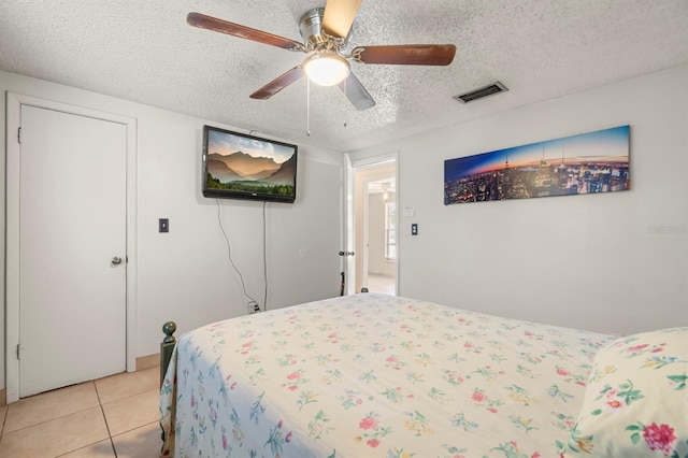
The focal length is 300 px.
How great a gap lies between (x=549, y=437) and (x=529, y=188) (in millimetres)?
2233

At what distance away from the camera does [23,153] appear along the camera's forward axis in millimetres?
2076

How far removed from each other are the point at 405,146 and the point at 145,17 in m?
2.53

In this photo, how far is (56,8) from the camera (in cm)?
144

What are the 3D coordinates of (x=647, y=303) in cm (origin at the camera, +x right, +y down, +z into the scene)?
(201, 49, 201)

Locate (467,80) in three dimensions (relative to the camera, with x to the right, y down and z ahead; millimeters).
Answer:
(859, -1039, 2125)

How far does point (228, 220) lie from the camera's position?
3025 millimetres

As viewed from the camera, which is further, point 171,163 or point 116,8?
point 171,163

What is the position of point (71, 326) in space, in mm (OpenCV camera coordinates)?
(-2022, 722, 2258)

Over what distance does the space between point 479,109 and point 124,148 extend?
2.98 metres

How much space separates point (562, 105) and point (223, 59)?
249cm

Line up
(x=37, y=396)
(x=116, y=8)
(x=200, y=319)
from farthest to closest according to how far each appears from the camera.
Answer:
(x=200, y=319) > (x=37, y=396) > (x=116, y=8)

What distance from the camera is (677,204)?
193cm

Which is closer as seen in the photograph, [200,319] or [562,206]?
[562,206]

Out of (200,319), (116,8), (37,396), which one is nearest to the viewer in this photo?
(116,8)

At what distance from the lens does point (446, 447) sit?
2.23 feet

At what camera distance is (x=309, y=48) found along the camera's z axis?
56.5 inches

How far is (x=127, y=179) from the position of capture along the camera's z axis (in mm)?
2469

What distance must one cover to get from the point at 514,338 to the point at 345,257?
8.99 feet

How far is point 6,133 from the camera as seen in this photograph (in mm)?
2020

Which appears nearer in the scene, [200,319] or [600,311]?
[600,311]

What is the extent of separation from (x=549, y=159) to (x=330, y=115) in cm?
185

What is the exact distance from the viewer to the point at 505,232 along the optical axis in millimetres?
2652
